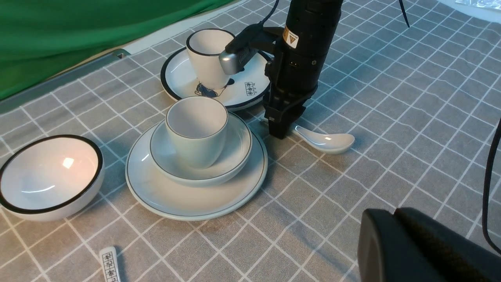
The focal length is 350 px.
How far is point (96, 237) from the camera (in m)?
0.399
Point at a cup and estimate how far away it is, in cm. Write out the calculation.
Location: (208, 41)
Opposite edges: (204, 86), (211, 28)
Span in pixels = √((211 − 204)² + (86 − 28)²) = 58 px
Actual span ≈ 9.0 cm
Distance from the camera = focal length × actual span / span in pixels = 350 × 9.0 / 58 = 54.3 cm
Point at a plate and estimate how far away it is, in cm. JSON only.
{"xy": [242, 93], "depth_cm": 57.4}
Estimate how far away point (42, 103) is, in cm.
54.8
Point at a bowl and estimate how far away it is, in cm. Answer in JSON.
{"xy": [53, 172], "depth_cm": 42.5}
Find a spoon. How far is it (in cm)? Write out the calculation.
Location: (333, 144)
Opposite edges: (300, 137), (351, 146)
Span in pixels = √((351 − 300)² + (146 − 137)²) = 52 px
Actual span ≈ 6.9 cm
Distance from the camera = focal length × actual span / span in pixels = 350 × 6.9 / 52 = 46.4 cm
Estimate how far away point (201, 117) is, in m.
0.435
